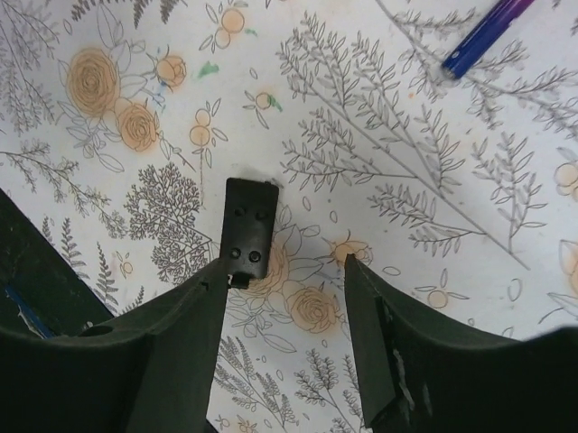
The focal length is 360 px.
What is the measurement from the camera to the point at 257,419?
22.1 cm

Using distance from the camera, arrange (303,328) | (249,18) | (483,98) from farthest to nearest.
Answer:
1. (303,328)
2. (249,18)
3. (483,98)

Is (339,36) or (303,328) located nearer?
(339,36)

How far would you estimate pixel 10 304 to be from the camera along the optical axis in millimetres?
275

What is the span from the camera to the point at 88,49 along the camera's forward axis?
209 mm

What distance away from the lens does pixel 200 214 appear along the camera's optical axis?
0.206 m

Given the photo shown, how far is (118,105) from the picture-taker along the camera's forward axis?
20.9 cm

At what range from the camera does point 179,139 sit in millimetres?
201

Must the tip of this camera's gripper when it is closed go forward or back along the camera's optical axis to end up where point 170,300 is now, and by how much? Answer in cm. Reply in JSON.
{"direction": "back", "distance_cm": 5.3}

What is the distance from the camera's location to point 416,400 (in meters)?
0.066

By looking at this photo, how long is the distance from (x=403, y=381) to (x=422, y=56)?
0.452 ft

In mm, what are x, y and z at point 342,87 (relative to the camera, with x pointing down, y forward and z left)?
(-63, 168, -25)

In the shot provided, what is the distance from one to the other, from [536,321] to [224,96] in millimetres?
187

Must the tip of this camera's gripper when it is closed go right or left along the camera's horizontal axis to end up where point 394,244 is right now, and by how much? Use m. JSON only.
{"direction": "right", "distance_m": 0.053}

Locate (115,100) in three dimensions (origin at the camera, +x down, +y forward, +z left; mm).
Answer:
(-71, 210, 104)

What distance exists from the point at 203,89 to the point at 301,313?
133 mm

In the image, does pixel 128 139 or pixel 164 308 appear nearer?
pixel 164 308

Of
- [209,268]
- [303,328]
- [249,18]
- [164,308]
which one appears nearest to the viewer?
[164,308]

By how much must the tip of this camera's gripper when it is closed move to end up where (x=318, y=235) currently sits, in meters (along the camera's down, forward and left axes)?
(-0.011, 0.036, -0.017)

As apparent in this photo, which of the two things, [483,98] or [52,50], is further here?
[52,50]

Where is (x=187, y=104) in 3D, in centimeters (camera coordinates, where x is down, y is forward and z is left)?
(-6.4, 19.5, 5.6)

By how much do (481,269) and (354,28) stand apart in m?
0.126

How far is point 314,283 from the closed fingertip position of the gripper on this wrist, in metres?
0.047

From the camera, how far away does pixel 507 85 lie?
14.7 centimetres

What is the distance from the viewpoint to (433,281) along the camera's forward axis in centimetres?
17.2

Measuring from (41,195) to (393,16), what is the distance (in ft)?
0.808

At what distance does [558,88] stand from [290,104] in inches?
4.49
